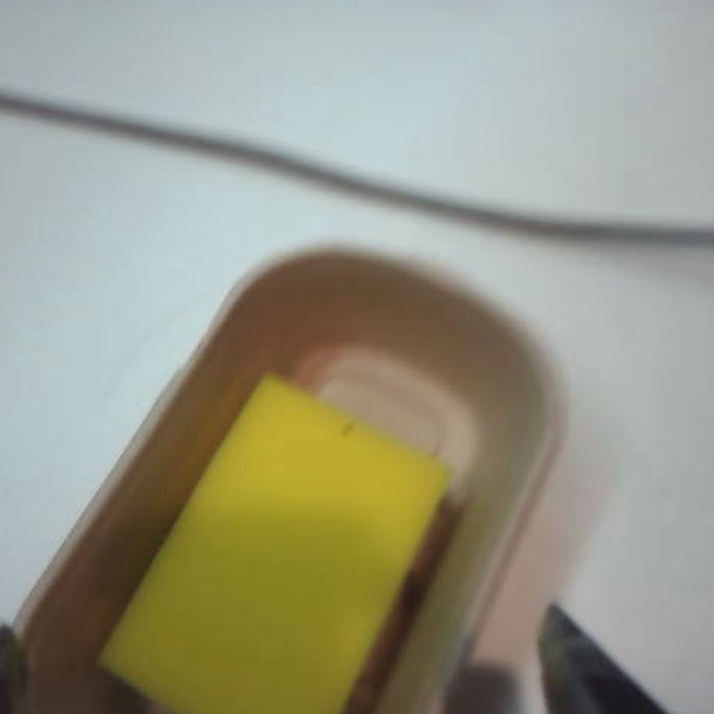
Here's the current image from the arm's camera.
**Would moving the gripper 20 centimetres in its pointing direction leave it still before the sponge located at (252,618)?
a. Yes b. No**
b.

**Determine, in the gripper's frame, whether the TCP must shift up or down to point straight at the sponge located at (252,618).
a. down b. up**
a.

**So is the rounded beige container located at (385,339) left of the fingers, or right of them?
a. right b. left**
a.

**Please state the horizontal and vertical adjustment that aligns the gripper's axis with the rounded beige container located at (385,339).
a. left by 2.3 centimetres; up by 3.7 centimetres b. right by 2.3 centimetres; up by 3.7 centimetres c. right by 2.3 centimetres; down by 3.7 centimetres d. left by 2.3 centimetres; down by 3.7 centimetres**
c.

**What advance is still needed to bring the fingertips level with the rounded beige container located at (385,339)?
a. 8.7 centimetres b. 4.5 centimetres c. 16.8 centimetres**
c.

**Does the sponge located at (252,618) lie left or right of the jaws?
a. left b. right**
a.

